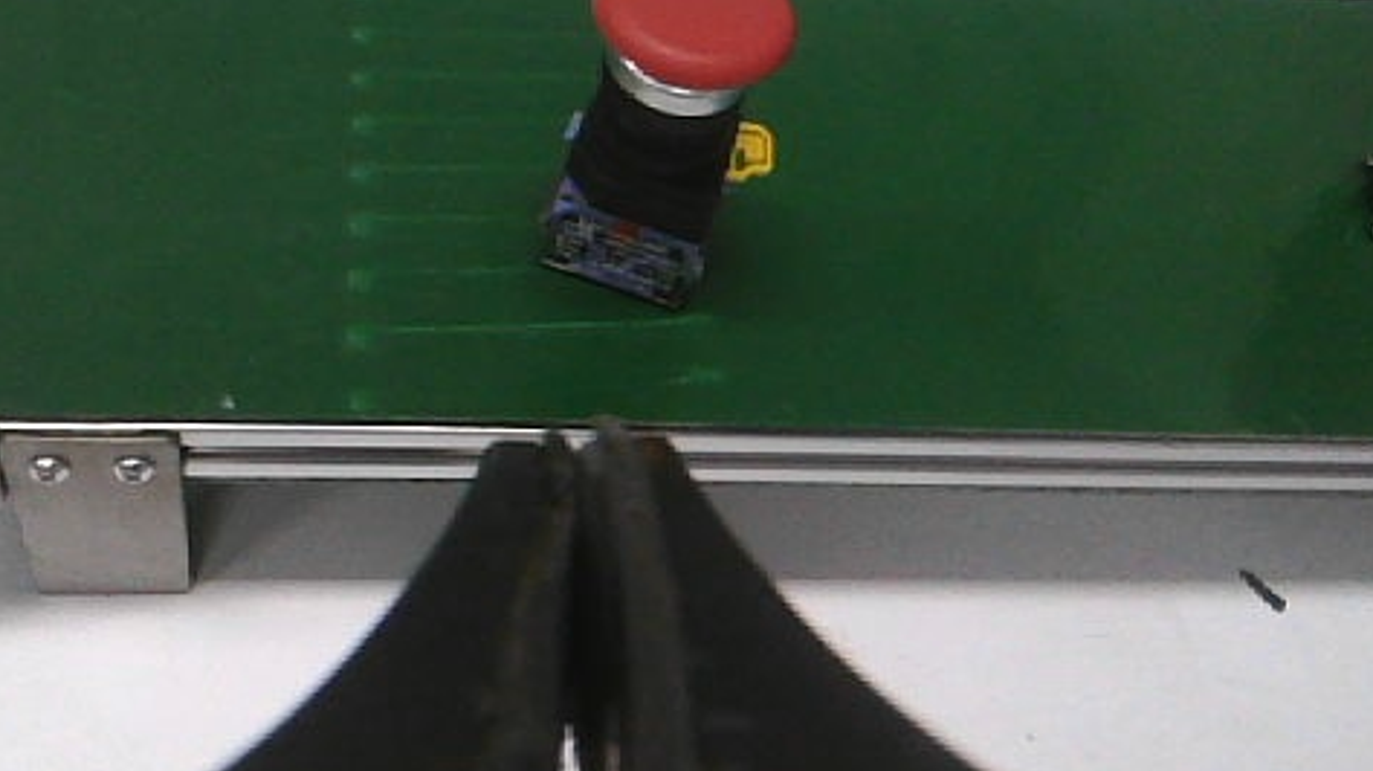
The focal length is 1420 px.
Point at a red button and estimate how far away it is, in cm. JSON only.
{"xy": [699, 15], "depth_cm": 26.5}
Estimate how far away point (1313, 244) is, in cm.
35.4
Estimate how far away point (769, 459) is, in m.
0.30
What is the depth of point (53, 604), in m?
0.32
